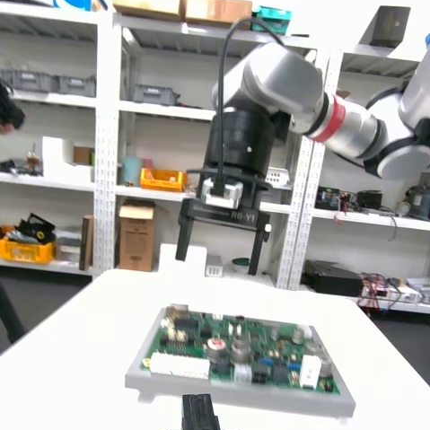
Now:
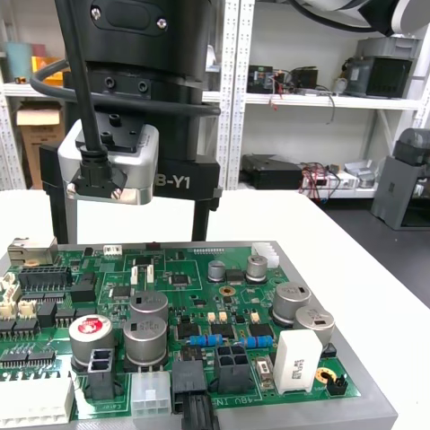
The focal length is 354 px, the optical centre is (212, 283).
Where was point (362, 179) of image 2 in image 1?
[424, 294]
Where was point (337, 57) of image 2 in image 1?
[401, 184]
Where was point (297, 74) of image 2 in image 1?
[362, 195]
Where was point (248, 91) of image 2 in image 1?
[315, 206]
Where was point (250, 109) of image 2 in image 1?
[316, 221]
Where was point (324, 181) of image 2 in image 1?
[384, 293]
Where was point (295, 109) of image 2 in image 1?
[359, 225]
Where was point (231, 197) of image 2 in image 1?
[291, 296]
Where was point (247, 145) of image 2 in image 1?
[311, 252]
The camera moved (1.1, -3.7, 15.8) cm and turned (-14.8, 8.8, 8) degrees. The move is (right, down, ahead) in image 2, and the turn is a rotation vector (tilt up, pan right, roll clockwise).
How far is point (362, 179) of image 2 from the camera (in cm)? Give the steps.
Match in image 1: (424, 294)
Lens distortion: small
Without the rotation = (424, 294) rotated by (14.8, -8.8, -8) degrees = (355, 179)
Parallax in x = 355 - 362 = -7 px, too small to triangulate
Estimated depth ≈ 260.1 cm
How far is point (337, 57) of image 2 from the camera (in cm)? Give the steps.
Match in image 1: (401, 184)
Lens distortion: small
Without the rotation = (401, 184) rotated by (14.8, -8.8, -8) degrees = (331, 62)
Parallax in x = 331 - 337 = -6 px, too small to triangulate
Estimated depth ≈ 260.5 cm
